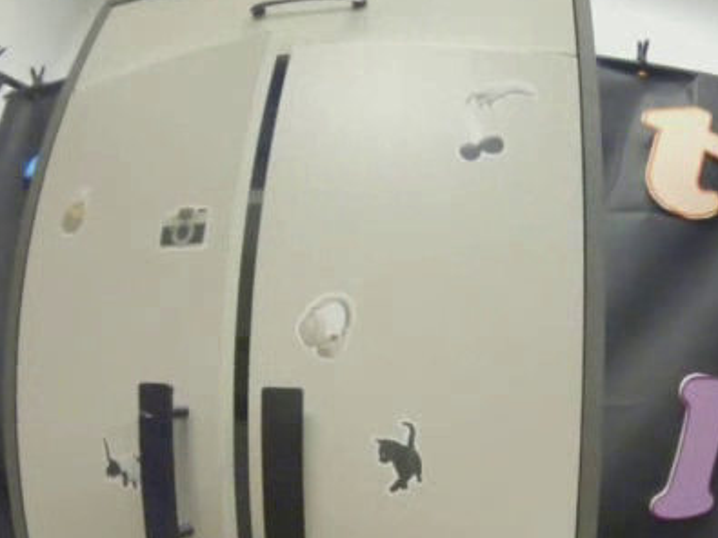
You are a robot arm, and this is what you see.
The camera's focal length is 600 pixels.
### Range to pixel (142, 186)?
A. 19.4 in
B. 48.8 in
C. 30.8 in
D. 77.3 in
A

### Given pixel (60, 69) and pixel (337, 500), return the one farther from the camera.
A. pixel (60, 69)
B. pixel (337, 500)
A

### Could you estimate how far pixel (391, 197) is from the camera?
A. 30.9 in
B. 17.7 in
B

